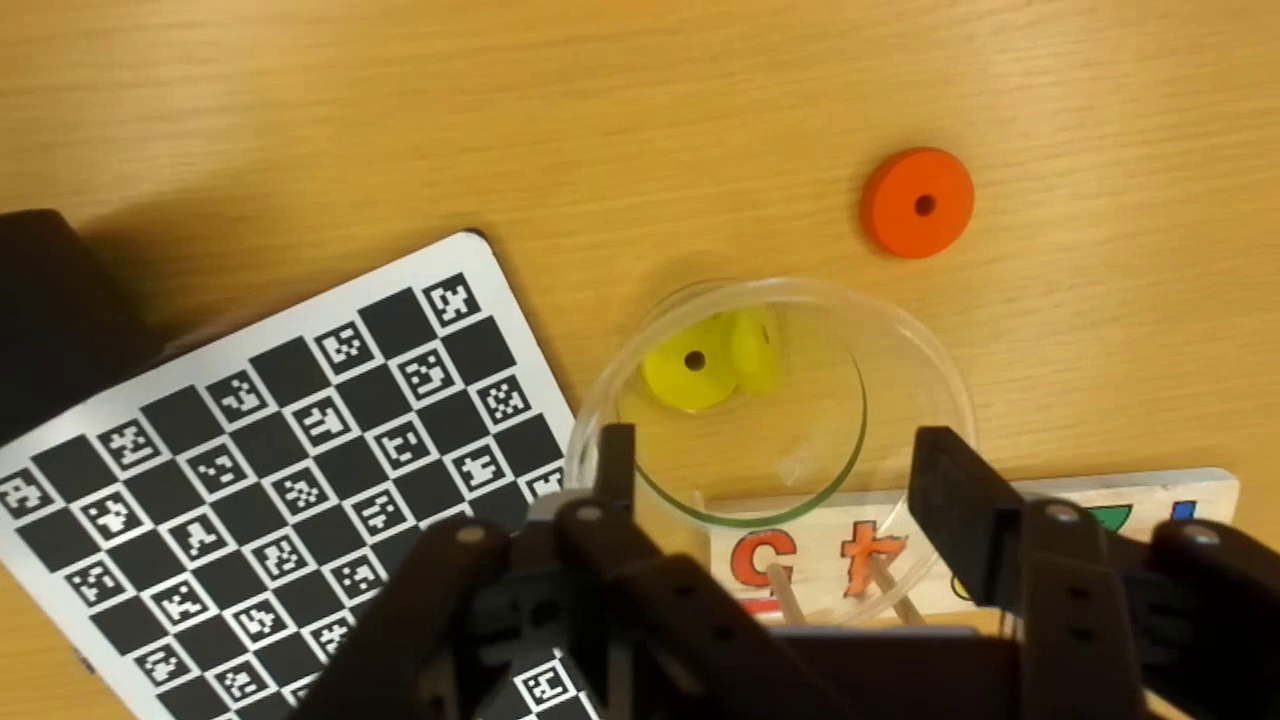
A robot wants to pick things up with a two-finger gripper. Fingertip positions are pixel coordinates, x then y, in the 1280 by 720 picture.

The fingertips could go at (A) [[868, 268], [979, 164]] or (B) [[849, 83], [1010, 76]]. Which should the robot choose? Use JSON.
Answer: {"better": "A", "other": "misses"}

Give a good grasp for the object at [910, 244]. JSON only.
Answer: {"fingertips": [[885, 284], [945, 116]]}

